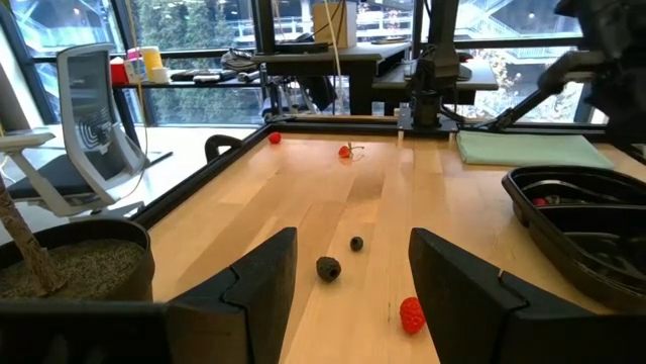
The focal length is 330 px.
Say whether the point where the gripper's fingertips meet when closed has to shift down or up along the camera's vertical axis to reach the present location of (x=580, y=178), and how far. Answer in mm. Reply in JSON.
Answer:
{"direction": "up", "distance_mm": 28}

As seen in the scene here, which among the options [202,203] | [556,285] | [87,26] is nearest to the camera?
[556,285]

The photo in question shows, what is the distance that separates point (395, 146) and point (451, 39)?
0.769ft

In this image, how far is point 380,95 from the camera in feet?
3.820

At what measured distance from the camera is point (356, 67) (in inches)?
45.46

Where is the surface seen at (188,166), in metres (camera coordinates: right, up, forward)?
(-1.281, 0.179, 3.032)

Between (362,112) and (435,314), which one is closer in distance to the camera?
(435,314)

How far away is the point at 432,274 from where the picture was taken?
88mm

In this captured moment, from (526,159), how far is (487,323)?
62.5 cm

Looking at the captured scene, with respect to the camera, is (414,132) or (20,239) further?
(414,132)

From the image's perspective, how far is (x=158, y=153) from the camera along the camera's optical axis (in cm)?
336.1

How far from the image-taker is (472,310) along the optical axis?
0.069m

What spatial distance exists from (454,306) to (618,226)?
0.418 metres

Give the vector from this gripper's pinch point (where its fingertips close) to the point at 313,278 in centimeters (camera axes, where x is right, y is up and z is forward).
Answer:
(-2.3, -7.9, 23.7)

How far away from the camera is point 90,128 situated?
1.632 m

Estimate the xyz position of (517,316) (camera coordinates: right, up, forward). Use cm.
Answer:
(3.3, -2.3, 5.7)

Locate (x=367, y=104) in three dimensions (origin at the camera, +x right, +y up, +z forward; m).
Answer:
(0.153, 0.294, 1.189)

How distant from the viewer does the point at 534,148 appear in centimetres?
63.2

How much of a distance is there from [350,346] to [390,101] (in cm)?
100.9

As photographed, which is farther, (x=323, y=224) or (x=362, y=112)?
(x=362, y=112)

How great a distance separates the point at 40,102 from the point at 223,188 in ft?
13.855

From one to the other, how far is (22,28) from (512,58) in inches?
185.86

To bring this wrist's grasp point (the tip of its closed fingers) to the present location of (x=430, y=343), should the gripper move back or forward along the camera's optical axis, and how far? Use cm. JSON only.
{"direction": "forward", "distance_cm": 16.1}

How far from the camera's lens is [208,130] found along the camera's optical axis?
3521 millimetres

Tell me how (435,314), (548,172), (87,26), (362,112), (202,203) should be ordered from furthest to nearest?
1. (87,26)
2. (362,112)
3. (202,203)
4. (548,172)
5. (435,314)

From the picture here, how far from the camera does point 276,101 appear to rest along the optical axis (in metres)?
2.506

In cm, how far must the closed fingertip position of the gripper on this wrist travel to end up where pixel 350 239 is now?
30.4
